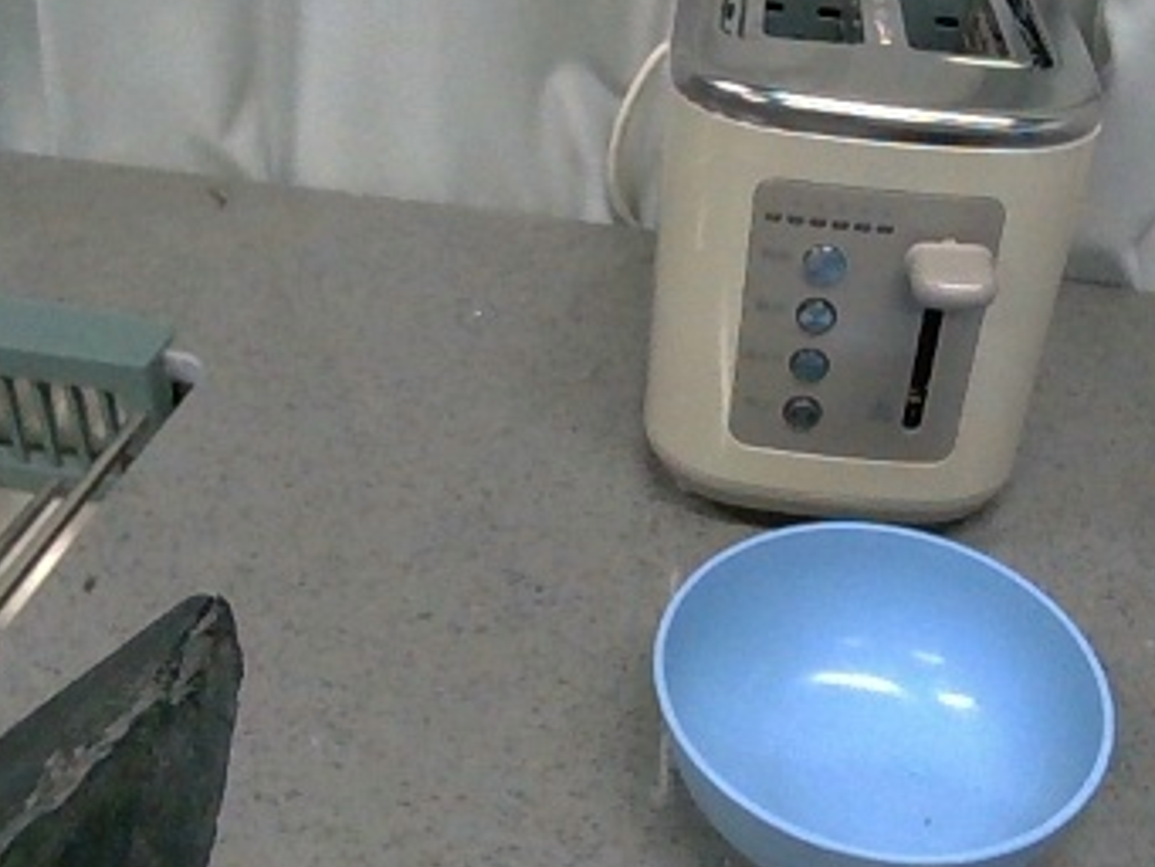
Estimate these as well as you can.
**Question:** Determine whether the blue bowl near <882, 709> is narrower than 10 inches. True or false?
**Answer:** true

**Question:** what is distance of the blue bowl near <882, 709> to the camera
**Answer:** The blue bowl near <882, 709> is at a depth of 18.0 inches.

